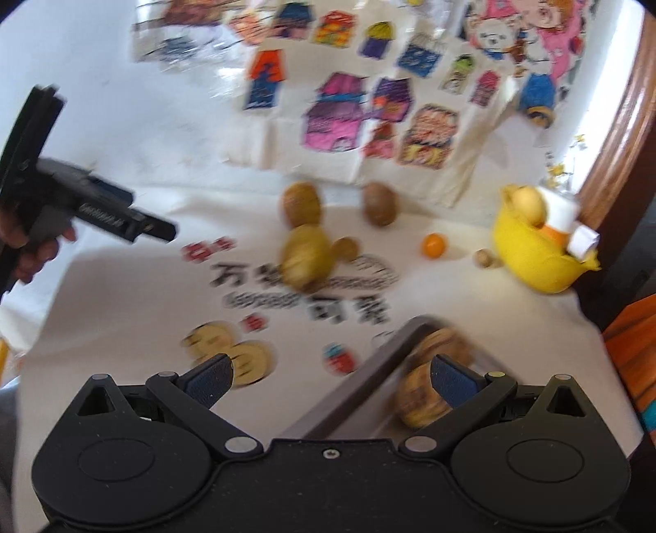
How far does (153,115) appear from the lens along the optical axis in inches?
11.48

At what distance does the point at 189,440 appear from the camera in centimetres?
5.2

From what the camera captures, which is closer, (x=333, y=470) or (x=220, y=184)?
(x=333, y=470)

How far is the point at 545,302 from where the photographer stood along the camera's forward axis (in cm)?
41.2

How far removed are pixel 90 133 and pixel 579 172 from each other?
2.612 feet

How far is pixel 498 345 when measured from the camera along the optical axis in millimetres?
318

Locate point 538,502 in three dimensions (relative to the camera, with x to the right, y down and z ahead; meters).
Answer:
(0.034, 0.036, 0.032)

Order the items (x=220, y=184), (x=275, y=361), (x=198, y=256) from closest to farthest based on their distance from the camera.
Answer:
(x=275, y=361), (x=198, y=256), (x=220, y=184)

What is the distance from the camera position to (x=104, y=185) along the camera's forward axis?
0.788 feet

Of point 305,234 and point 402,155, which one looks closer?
point 305,234

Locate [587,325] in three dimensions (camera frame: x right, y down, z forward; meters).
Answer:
(0.457, 0.075, 0.402)

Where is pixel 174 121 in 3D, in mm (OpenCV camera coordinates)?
(-197, -203, 307)

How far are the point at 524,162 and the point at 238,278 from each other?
0.51 meters

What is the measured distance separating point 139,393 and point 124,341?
178mm

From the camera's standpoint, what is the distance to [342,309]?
0.30 meters

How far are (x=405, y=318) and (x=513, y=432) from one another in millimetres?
262

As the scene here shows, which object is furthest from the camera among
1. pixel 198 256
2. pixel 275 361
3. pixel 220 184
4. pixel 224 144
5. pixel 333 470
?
pixel 220 184

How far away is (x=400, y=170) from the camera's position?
0.42 m

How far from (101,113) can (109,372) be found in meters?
0.32

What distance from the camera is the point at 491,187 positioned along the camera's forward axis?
47.4cm

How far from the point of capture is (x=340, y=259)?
352mm

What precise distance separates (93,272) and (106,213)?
0.367 feet

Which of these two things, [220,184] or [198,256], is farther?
[220,184]
